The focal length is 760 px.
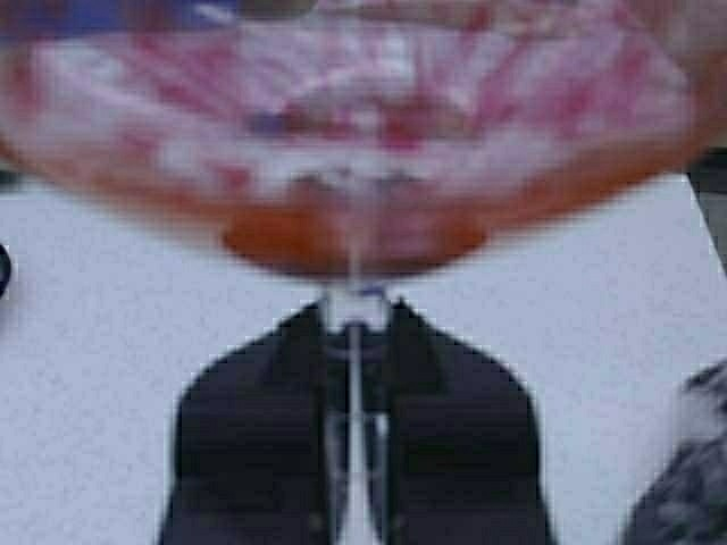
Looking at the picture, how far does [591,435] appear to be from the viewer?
1.059ft

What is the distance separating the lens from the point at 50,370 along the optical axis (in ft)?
1.190

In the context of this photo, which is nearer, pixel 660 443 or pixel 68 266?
pixel 660 443

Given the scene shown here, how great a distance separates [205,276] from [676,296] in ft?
0.901

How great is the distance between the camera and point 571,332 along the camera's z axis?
39.7 centimetres

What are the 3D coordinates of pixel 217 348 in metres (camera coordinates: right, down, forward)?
(-0.077, 0.027, 0.381)

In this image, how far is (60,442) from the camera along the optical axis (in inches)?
12.45

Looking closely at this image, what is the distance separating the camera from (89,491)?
29.1 cm

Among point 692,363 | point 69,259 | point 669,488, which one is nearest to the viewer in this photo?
point 669,488

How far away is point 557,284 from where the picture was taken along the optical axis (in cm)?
44.4

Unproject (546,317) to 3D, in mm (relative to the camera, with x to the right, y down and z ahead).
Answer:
(97, 12, 411)

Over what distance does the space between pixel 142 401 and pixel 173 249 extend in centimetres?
16.5

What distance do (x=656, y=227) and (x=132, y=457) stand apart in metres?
0.380

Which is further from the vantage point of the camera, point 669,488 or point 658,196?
point 658,196

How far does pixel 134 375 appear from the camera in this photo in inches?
14.17

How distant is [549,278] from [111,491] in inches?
10.83

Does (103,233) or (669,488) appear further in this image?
(103,233)

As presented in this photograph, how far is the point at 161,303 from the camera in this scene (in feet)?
1.381

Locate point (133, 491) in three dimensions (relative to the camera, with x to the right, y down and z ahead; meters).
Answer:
(-0.091, 0.076, 0.291)

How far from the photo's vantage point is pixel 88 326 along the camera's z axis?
1.312ft

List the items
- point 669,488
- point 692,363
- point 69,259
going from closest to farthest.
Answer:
1. point 669,488
2. point 692,363
3. point 69,259

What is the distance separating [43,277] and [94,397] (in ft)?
0.451

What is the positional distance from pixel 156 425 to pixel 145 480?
0.115 ft
